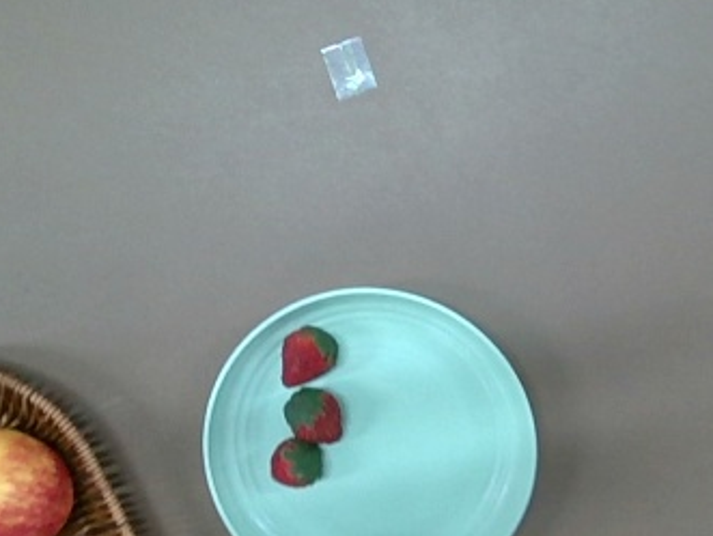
Q: Range to the spot at [1, 72]?
A: Estimated at 0.518m.
Q: Range to the spot at [455, 306]?
A: Estimated at 0.501m.
Q: Range to the spot at [403, 7]?
A: Estimated at 0.491m.
Q: Range to the spot at [686, 209]?
A: Estimated at 0.482m.
Q: Range to the spot at [356, 354]?
A: Estimated at 0.505m.
Q: Range to the spot at [444, 9]?
A: Estimated at 0.489m.
Q: The spot at [683, 384] is how far from the camera?
A: About 0.489m from the camera.
